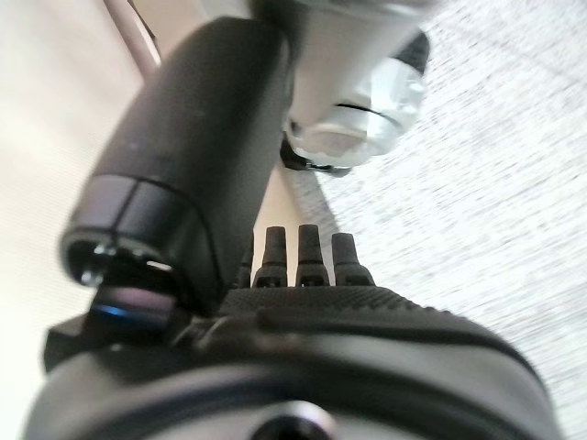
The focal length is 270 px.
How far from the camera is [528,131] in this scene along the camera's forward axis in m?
0.454

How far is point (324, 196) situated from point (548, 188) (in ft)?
1.209

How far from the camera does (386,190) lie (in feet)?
1.749

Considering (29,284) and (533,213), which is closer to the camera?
(29,284)

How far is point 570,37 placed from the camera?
0.420 meters

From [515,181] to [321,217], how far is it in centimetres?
33.2

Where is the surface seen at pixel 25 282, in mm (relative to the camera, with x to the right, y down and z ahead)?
(-173, 46, 196)

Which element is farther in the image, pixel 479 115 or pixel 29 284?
pixel 479 115

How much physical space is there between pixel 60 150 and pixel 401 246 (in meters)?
0.546

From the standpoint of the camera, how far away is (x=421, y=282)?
21.82 inches

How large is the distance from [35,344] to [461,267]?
2.041 ft

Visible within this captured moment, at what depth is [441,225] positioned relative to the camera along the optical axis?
20.51 inches

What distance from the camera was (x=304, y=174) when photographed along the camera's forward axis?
0.566 m

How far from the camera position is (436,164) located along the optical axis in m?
0.499

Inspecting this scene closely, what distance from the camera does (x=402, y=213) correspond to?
21.09 inches

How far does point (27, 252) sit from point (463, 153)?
596 mm

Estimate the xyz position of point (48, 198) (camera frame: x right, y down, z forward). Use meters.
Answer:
(-0.167, -0.015, 0.209)

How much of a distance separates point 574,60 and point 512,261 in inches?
13.24

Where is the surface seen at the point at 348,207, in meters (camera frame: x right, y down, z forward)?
(0.155, -0.021, 0.560)

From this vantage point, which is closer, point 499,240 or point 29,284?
point 29,284

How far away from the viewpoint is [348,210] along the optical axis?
0.562 metres
